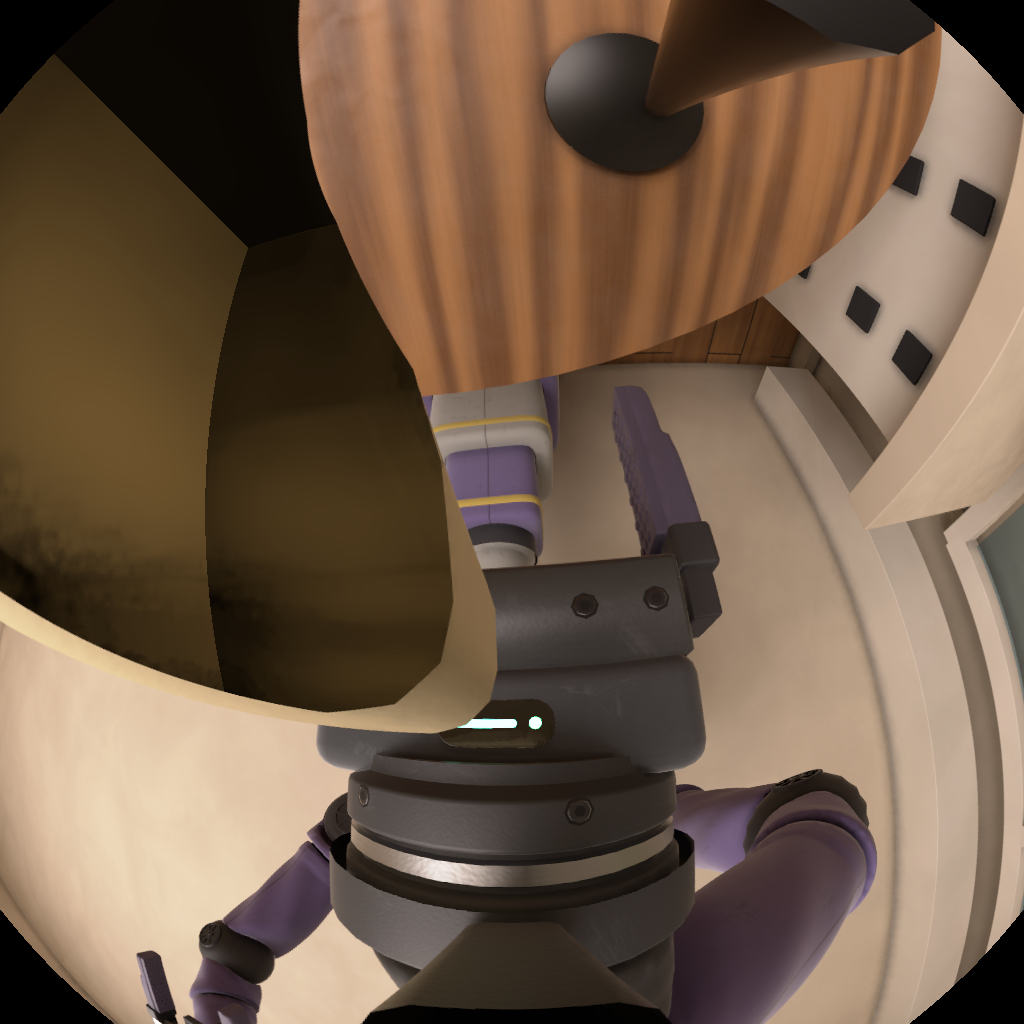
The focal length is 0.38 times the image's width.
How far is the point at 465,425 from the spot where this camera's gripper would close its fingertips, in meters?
0.473

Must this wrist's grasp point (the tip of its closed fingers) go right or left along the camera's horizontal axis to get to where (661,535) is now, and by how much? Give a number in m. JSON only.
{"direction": "right", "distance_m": 0.035}

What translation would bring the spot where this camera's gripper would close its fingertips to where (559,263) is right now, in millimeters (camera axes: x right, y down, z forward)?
(39, -164, 138)

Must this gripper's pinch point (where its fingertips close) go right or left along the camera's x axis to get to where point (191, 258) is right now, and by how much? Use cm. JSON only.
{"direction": "left", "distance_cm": 1.6}

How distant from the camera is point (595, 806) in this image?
40 millimetres

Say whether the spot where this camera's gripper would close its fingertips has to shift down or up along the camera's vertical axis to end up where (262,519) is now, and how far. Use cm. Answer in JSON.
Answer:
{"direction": "down", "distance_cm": 3.3}

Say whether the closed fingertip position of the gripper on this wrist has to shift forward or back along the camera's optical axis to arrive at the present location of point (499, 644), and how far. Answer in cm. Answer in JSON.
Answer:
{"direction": "back", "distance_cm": 6.2}

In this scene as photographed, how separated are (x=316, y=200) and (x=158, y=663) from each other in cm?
6.7

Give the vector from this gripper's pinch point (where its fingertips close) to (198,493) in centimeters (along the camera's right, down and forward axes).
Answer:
(-2.9, 3.1, -9.7)

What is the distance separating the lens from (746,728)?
0.583 metres

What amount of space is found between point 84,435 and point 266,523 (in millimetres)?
22

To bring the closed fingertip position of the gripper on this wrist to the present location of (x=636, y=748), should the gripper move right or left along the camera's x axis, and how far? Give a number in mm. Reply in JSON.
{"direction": "right", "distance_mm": 20}

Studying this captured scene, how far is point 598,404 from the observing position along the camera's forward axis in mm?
1102

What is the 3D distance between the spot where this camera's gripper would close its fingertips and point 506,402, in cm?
50.2

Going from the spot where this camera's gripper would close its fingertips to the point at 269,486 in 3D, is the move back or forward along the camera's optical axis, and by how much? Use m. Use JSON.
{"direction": "back", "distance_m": 0.097}

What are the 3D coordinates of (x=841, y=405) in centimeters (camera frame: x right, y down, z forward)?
(114.1, -36.9, 97.9)

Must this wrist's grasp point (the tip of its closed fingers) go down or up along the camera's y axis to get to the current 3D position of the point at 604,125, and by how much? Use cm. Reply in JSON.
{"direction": "up", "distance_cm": 21.7}

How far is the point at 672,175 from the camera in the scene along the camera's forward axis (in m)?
0.196

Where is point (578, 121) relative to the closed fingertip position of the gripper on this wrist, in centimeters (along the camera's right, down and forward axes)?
(4.4, -22.0, 3.3)

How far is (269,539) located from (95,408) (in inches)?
0.91
